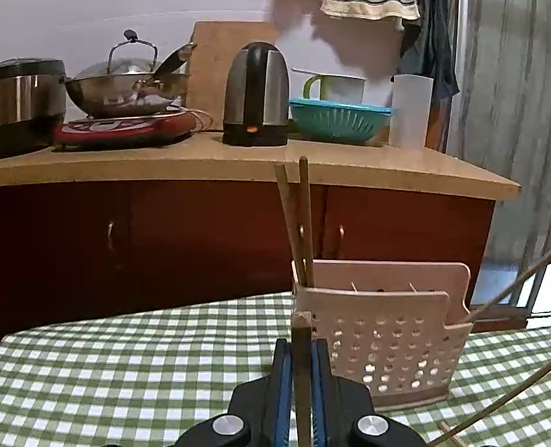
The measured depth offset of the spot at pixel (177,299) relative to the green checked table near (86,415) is 416 mm.
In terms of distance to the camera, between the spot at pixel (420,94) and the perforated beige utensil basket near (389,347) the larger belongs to the spot at pixel (420,94).
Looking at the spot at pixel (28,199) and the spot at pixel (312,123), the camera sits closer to the spot at pixel (28,199).
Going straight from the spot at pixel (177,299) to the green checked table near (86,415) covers 418 mm.
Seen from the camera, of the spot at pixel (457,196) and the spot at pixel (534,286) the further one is the spot at pixel (534,286).
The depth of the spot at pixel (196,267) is 715 mm.
